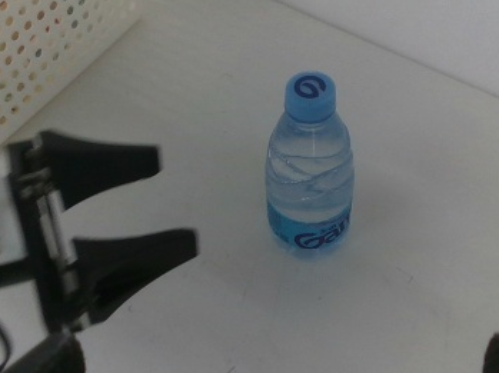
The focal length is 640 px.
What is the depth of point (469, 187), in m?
0.549
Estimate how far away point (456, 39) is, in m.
0.588
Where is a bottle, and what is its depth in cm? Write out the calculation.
Pixel: (309, 153)
Endpoints: (266, 162), (352, 162)
Size in pixels = 352 − 266 = 86 px
True size ≈ 5.9 cm
Distance = focal length × true size ÷ size in pixels = 640 × 5.9 ÷ 86 = 43.9 cm
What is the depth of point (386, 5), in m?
0.611
